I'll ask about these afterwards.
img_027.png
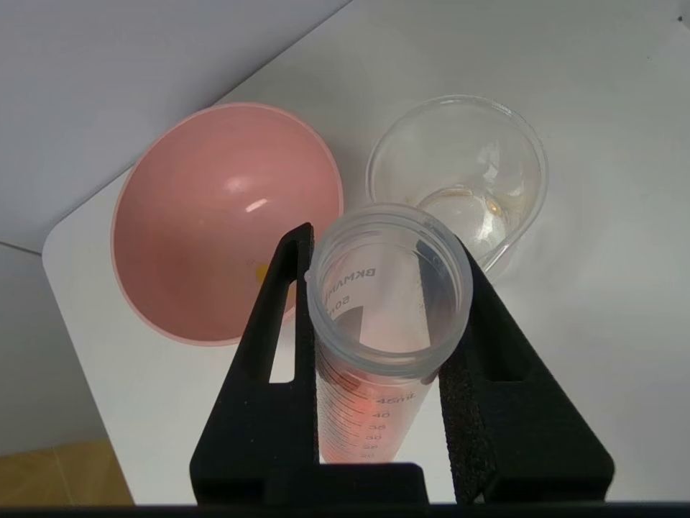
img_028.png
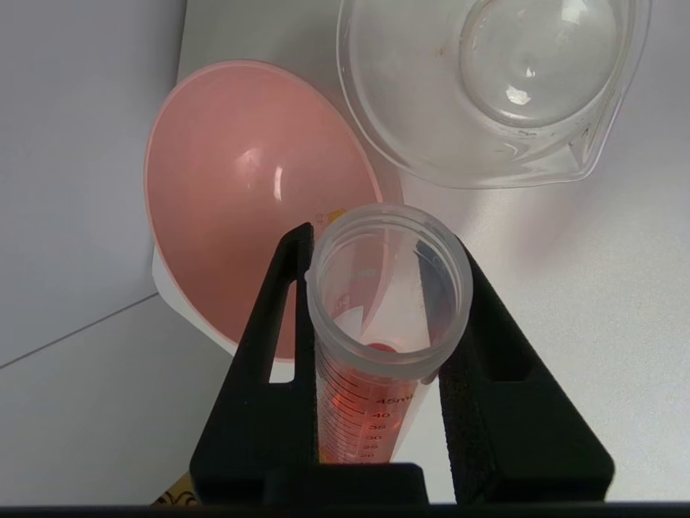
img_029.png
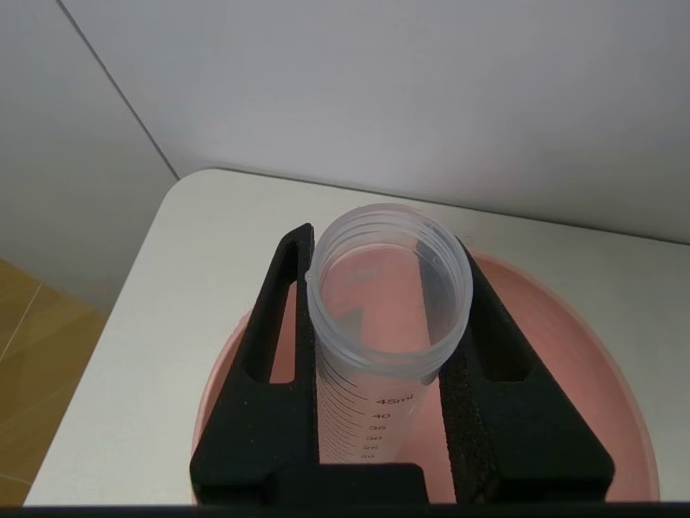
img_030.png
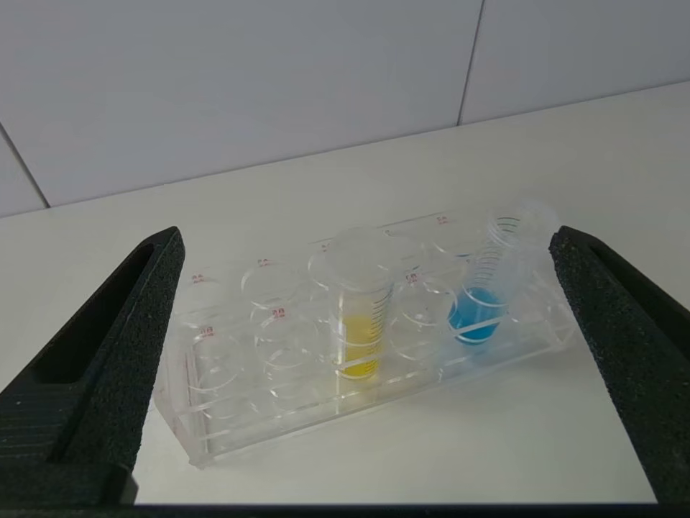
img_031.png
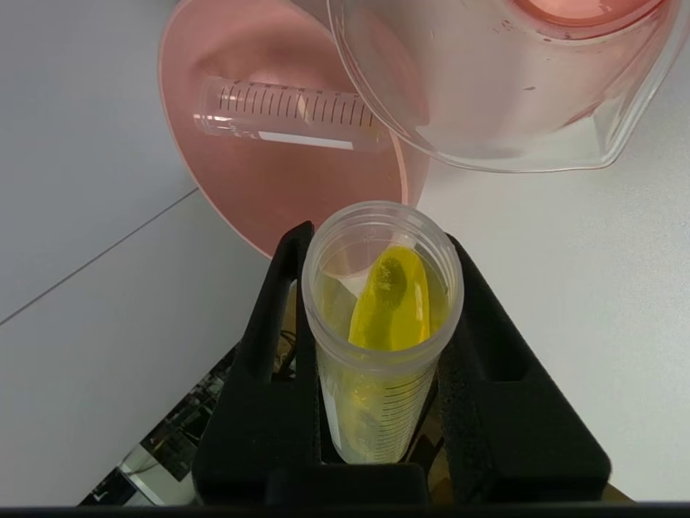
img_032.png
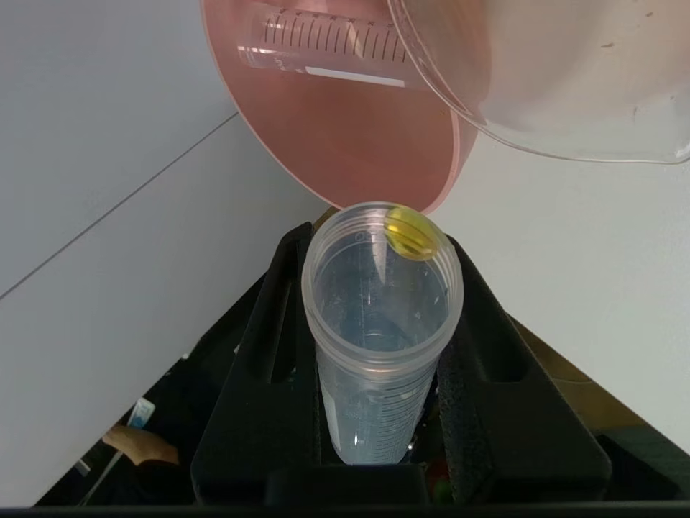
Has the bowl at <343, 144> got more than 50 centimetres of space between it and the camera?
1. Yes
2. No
2. No
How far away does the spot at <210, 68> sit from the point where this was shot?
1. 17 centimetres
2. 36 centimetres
2. 36 centimetres
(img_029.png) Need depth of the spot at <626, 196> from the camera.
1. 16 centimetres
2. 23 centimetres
2. 23 centimetres
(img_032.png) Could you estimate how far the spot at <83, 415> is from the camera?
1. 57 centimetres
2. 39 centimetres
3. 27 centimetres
1. 57 centimetres
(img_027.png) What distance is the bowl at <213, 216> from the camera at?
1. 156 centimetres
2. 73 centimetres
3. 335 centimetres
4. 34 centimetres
4. 34 centimetres
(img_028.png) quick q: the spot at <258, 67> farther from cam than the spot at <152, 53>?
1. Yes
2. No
2. No
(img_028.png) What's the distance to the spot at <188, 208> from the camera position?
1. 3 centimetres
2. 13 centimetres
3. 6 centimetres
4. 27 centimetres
4. 27 centimetres
